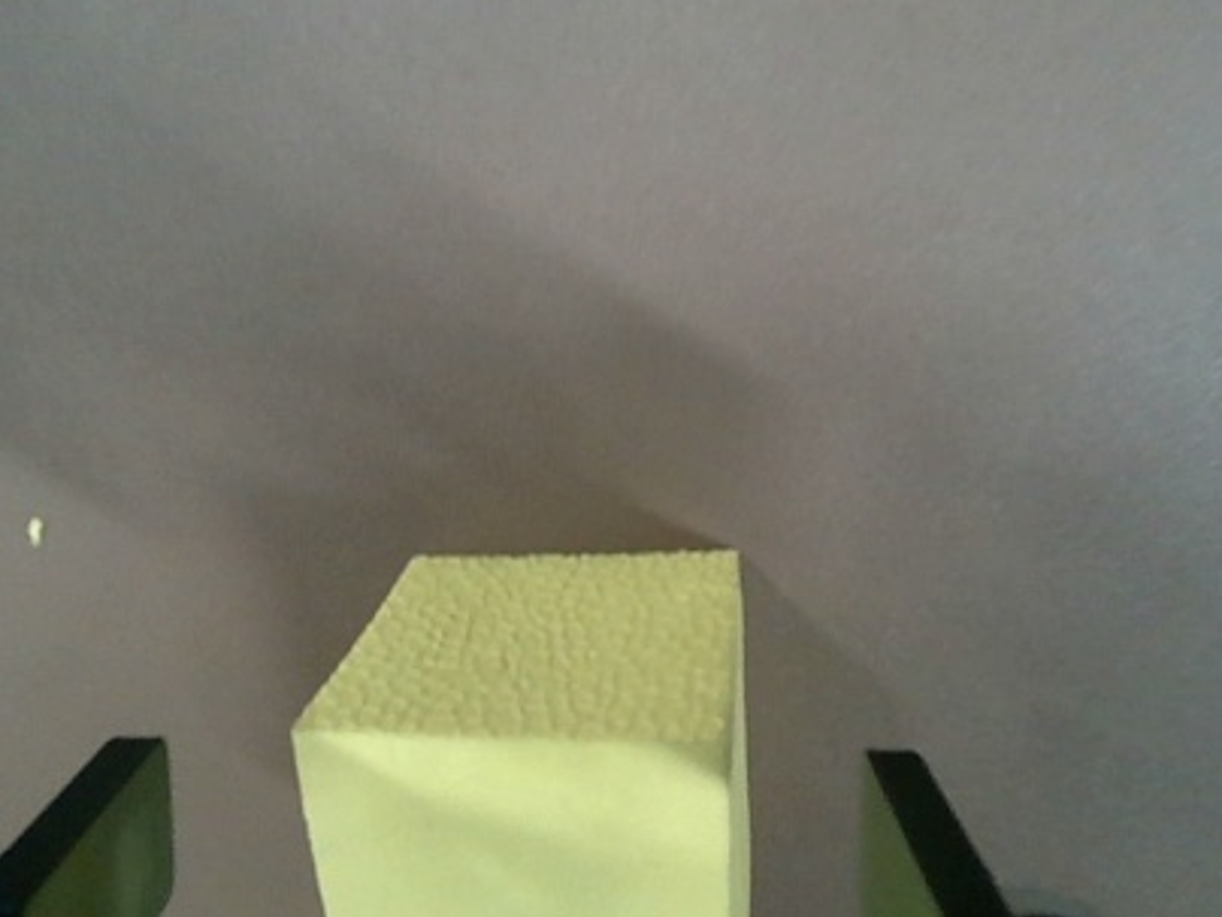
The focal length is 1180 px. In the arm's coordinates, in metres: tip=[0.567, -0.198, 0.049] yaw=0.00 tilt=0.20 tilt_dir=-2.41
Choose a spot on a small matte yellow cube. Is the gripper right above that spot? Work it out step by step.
Small matte yellow cube: pixel (524, 770)
Where the gripper would land: (516, 810)
Offset right in the image ≈ 0.002 m
Offset up in the image ≈ 0.009 m
Image right, in the arm's axes = (cos(yaw), sin(yaw)) = (cos(0.00), sin(0.00)) = (1.000, 0.000)
Image up, in the arm's axes = (-sin(yaw), cos(yaw)) = (0.000, 1.000)
Move = offset right × image right + offset up × image up = 0.002 × (1.000, 0.000) + 0.009 × (0.000, 1.000) = (0.002, 0.009) m
Goal = tip + move = (0.567, -0.198) + (0.002, 0.009) = (0.569, -0.189) m
Length of the move = √(0.002² + 0.009²) = 0.009 m
Lined up (within 0.02 m)? 0.009 < 0.02, so yes
